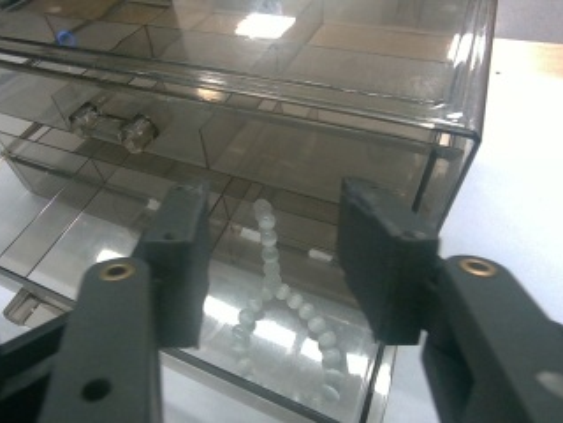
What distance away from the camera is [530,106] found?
10.98 inches

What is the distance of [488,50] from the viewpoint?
128 millimetres

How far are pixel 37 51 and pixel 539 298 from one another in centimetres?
23.9

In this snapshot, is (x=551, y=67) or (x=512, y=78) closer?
(x=512, y=78)

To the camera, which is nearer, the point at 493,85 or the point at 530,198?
the point at 530,198

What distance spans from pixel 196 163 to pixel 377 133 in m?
0.068

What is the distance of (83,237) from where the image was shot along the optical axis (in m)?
0.211

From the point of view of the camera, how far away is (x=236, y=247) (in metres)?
0.204

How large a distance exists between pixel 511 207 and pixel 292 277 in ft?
0.417

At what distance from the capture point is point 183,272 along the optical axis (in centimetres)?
7.3

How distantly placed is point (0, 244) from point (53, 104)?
113 mm

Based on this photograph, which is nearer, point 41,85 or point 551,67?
point 41,85

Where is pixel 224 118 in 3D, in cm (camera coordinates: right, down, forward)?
(-1.9, -3.0, 12.2)

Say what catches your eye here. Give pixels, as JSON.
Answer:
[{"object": "bead bracelet", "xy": [280, 305]}]

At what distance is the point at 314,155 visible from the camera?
4.66 inches

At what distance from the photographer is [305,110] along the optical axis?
110mm

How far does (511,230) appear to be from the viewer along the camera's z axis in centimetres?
20.9

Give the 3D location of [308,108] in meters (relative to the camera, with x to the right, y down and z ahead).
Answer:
(0.007, -0.029, 0.110)
